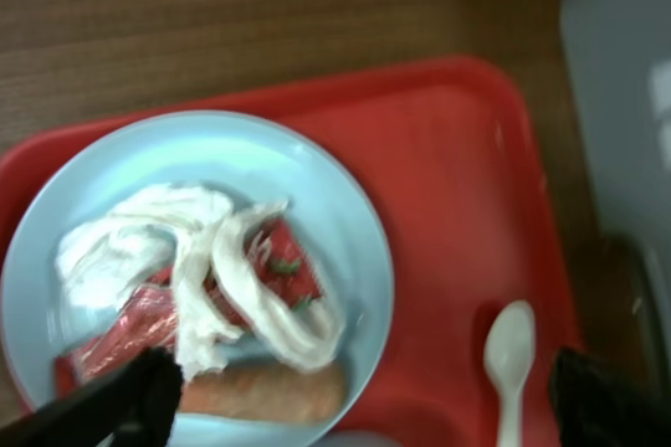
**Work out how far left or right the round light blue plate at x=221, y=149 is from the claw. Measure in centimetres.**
left by 7.5 cm

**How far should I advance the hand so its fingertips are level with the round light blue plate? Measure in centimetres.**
13.8 cm

